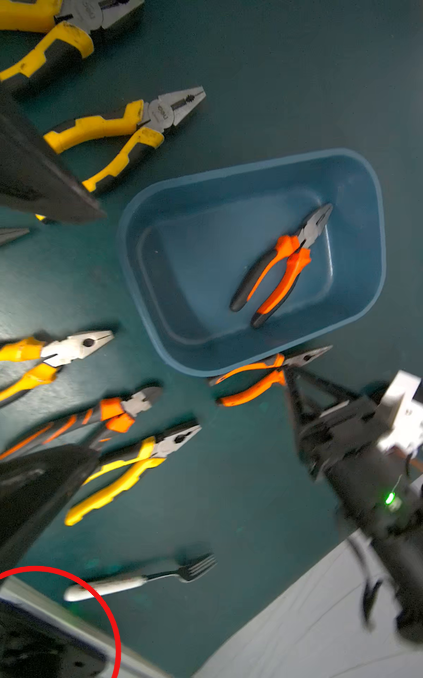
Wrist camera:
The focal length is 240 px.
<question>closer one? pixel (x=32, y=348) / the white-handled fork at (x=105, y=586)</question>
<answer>pixel (x=32, y=348)</answer>
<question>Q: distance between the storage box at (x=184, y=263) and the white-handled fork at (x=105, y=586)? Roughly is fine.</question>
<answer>0.41 m</answer>
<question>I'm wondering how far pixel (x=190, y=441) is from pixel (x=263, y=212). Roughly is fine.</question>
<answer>0.29 m</answer>
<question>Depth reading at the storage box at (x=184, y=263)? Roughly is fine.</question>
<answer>0.25 m</answer>
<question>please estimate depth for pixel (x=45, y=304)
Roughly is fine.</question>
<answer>0.22 m</answer>
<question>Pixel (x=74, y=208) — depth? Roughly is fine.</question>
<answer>0.09 m</answer>
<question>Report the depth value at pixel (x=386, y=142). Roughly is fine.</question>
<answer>0.30 m</answer>
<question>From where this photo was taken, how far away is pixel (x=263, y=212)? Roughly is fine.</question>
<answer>0.27 m</answer>
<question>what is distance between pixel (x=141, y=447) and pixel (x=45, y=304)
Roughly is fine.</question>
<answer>0.18 m</answer>
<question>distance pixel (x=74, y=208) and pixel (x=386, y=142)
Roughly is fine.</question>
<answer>0.38 m</answer>
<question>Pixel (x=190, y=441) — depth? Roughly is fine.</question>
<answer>0.31 m</answer>
